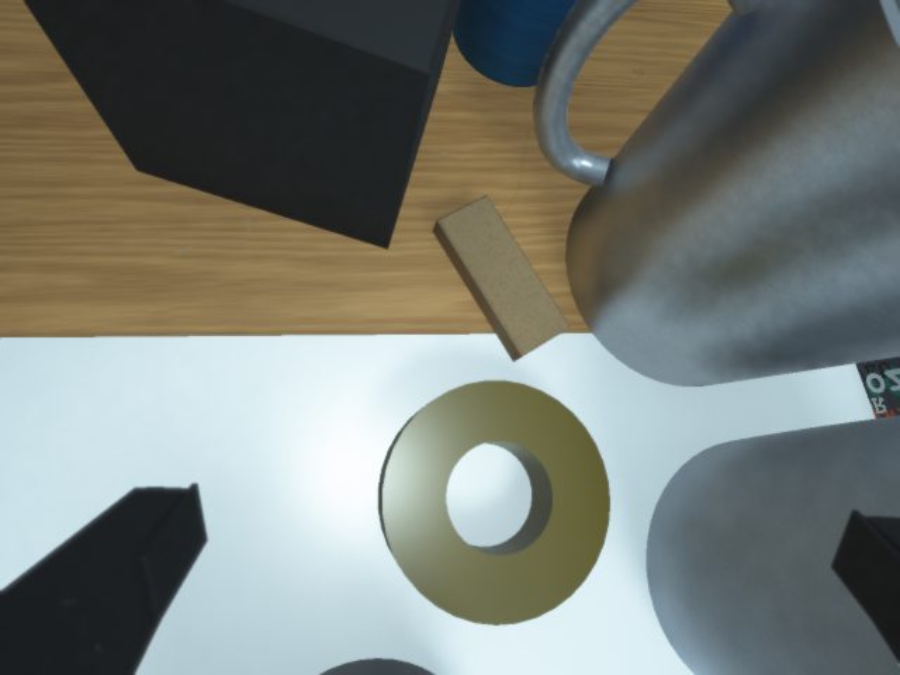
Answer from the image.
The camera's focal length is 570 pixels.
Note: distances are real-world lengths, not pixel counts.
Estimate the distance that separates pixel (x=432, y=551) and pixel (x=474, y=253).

9.4 centimetres

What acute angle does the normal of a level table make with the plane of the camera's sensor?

73°

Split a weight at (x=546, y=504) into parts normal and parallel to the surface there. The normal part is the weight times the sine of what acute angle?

1°

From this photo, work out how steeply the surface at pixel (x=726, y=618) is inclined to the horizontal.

87°

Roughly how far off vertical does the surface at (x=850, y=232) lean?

2°

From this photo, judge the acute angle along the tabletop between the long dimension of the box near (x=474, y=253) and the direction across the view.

58°

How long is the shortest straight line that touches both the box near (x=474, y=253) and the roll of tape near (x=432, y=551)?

1.0 centimetres

